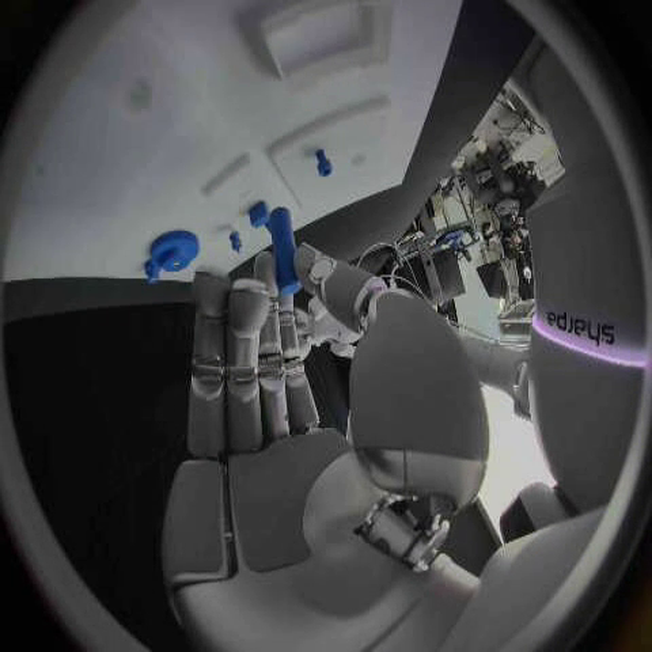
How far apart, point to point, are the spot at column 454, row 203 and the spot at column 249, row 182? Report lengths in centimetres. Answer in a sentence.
The distance of the spot at column 454, row 203 from the spot at column 249, row 182 is about 332.3 centimetres.

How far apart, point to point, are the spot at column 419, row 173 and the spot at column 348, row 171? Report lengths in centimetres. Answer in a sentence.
The distance of the spot at column 419, row 173 from the spot at column 348, row 171 is about 14.5 centimetres.

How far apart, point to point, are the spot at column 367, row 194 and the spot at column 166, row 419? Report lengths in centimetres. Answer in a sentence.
The distance of the spot at column 367, row 194 from the spot at column 166, row 419 is about 77.1 centimetres.

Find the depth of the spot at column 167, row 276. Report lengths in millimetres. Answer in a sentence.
The spot at column 167, row 276 lies at roughly 225 millimetres from the camera.

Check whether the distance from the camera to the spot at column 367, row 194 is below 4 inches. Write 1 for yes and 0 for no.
0

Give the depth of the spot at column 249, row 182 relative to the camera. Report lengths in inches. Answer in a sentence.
The depth of the spot at column 249, row 182 is 6.0 inches.

